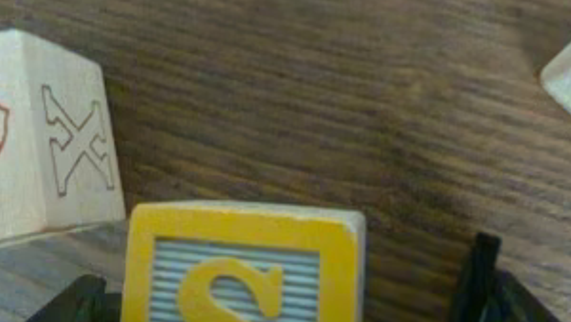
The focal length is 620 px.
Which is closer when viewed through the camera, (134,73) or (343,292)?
(343,292)

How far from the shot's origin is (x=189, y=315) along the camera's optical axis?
0.273 feet

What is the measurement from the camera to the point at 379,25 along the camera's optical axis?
112mm

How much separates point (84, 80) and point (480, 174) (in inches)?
2.80

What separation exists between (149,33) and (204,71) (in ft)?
0.046

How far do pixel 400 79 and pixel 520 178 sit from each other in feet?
0.086

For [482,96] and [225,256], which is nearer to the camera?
[225,256]

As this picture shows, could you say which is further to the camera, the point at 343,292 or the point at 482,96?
the point at 482,96

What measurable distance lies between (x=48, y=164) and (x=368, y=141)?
0.177 ft

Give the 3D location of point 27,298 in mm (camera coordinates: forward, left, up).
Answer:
(120, 50, -26)

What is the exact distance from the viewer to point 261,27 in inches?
4.53

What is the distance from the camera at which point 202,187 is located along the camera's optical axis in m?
0.115

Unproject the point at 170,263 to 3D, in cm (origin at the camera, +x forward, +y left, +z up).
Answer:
(8.4, 1.5, -1.4)

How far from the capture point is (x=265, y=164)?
0.114 metres

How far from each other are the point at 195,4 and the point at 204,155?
0.096ft

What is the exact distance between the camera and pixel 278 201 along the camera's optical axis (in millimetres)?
113

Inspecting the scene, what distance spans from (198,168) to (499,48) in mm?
58

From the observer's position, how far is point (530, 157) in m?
0.107

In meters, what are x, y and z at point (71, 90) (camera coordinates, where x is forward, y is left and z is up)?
(0.102, 0.036, 0.012)

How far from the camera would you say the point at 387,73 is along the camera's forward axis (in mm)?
111

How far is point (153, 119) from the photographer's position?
0.117 metres
